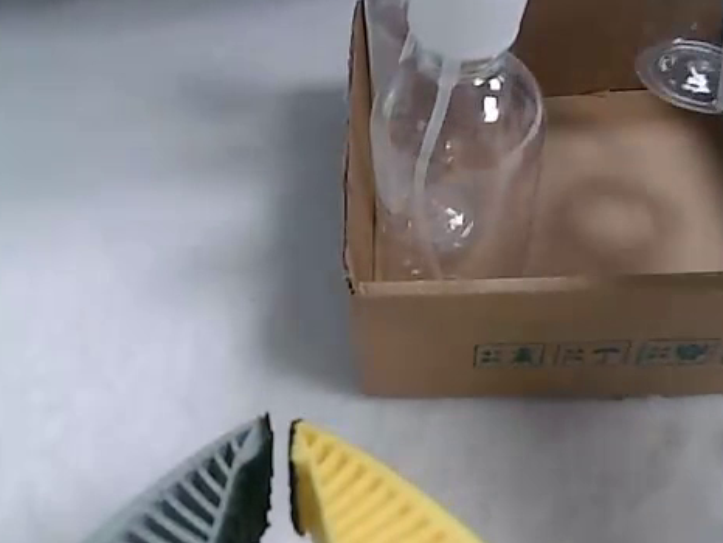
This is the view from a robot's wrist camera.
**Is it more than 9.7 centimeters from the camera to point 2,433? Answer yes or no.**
yes

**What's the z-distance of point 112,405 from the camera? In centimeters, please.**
22.9

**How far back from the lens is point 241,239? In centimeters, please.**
27.5

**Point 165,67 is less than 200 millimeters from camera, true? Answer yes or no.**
no

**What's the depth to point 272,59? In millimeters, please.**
355

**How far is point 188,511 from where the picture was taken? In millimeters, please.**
101

